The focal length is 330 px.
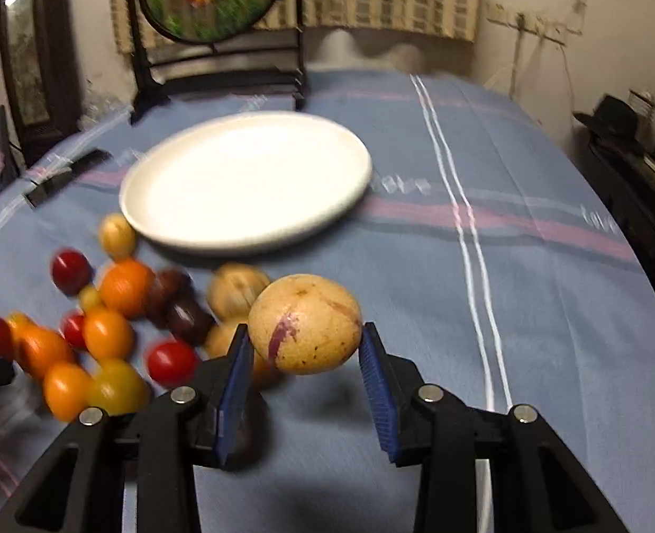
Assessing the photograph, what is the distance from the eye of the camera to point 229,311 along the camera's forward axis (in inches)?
7.49

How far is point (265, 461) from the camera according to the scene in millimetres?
147

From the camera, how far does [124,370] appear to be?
15.2 centimetres

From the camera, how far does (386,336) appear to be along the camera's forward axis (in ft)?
0.660

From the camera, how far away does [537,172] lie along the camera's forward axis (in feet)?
1.118

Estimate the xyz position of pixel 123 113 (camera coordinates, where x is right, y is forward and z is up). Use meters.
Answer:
(-0.434, 0.540, 0.324)

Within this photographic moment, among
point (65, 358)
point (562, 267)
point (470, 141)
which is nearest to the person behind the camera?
point (65, 358)

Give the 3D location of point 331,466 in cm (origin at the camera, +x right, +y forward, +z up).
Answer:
(0.3, 14.5, -10.3)

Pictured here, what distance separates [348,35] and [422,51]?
27.2cm

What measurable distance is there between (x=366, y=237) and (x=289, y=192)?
95mm

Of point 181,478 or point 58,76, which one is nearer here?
point 181,478

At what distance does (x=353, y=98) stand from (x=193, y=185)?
33.4 cm

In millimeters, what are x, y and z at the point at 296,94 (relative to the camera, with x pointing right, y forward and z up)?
(-51, 497, 292)

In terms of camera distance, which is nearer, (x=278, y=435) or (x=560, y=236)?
(x=278, y=435)

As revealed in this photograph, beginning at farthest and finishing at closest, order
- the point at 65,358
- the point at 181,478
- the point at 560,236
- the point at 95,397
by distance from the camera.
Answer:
1. the point at 560,236
2. the point at 65,358
3. the point at 95,397
4. the point at 181,478

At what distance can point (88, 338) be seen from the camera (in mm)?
167

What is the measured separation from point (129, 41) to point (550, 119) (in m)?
1.780

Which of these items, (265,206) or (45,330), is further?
(265,206)

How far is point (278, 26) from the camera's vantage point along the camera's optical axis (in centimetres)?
83.3

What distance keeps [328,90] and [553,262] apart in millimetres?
493

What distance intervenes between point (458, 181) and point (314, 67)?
99.5cm

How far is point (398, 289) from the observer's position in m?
0.228

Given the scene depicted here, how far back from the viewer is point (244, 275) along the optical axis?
20.5 centimetres
